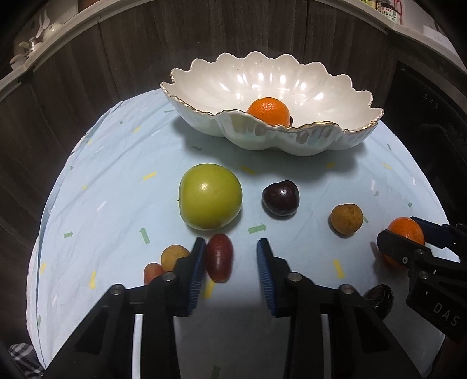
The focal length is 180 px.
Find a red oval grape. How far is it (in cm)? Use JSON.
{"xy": [219, 256], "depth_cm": 10.8}
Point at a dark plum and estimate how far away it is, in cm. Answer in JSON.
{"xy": [280, 198], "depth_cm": 13.1}
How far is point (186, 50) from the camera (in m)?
0.363
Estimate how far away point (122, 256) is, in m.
0.121
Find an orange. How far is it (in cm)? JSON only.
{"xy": [268, 110], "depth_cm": 15.9}
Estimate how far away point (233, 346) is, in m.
0.086
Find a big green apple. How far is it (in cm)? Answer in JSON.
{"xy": [210, 201], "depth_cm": 11.0}
